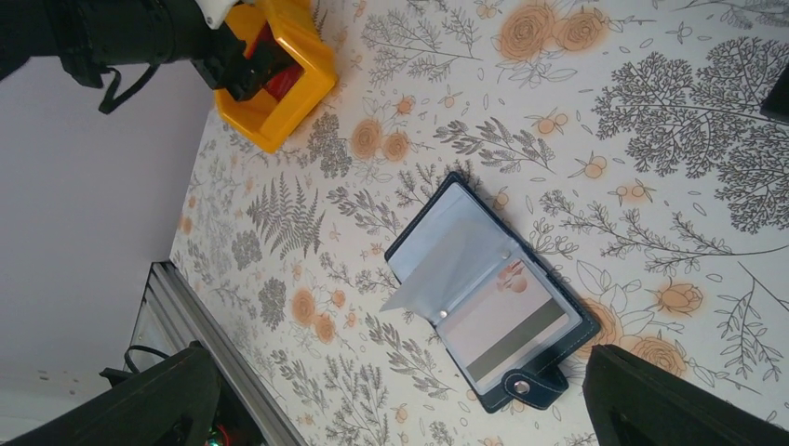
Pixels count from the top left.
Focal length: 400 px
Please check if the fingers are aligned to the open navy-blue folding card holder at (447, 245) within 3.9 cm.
no
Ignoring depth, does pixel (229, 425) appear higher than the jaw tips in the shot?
no
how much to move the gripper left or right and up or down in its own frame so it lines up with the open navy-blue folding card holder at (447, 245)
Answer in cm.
right by 3.0 cm and down by 6.1 cm
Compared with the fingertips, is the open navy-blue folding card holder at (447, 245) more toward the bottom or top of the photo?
top
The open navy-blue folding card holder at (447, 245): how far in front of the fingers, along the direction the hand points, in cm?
17.7 cm
